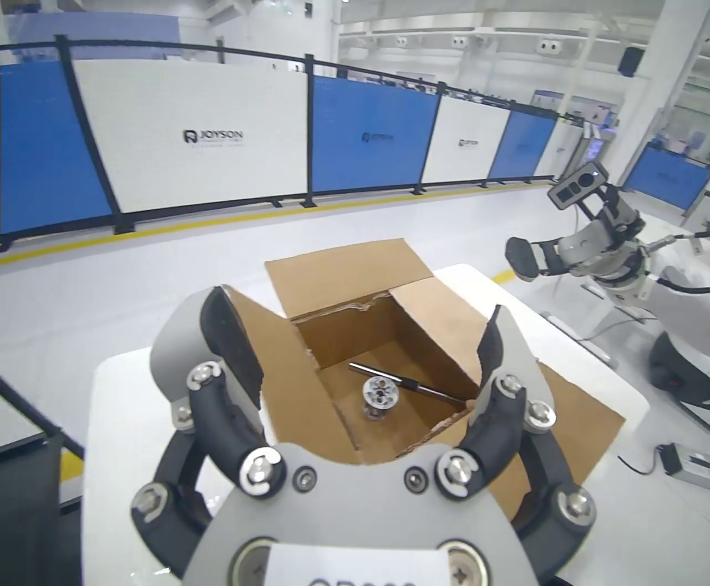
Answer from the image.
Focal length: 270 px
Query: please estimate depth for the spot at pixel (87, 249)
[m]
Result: 1.67 m
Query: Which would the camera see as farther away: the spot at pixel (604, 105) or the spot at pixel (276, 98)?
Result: the spot at pixel (604, 105)
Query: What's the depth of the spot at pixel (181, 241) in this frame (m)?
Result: 1.88 m
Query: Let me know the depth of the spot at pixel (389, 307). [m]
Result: 0.51 m
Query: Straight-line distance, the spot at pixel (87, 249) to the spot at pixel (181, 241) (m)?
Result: 0.58 m
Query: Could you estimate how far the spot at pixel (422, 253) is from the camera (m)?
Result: 2.18 m
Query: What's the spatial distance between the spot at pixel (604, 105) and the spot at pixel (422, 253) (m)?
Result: 5.06 m
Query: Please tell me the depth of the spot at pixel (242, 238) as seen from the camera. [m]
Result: 1.99 m
